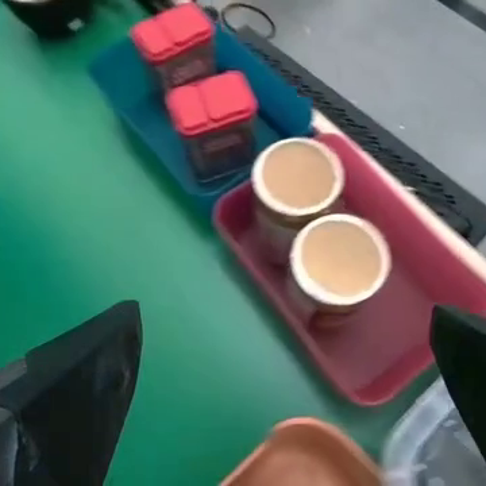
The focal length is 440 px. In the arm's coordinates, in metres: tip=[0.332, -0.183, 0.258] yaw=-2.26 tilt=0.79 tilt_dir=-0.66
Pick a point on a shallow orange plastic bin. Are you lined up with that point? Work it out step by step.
Shallow orange plastic bin: pixel (307, 456)
Spot straight below the gripper: (271, 409)
Error right in the picture ≈ 0.025 m
Error up in the picture ≈ -0.034 m
Picture right, in the arm's axes = (cos(yaw), sin(yaw)) = (cos(-2.26), sin(-2.26)) = (-0.636, -0.772)
Picture up, in the arm's axes = (-sin(yaw), cos(yaw)) = (0.772, -0.636)
Move = error right × picture right + error up × picture up = 0.025 × (-0.636, -0.772) + (-0.034) × (0.772, -0.636) = (-0.042, 0.002) m
Goal = tip + move = (0.332, -0.183) + (-0.042, 0.002) = (0.290, -0.181) m
Length of the move = √((-0.042)² + 0.002²) = 0.042 m
Lined up (within 0.02 m)? 0.042 ≥ 0.02, so no
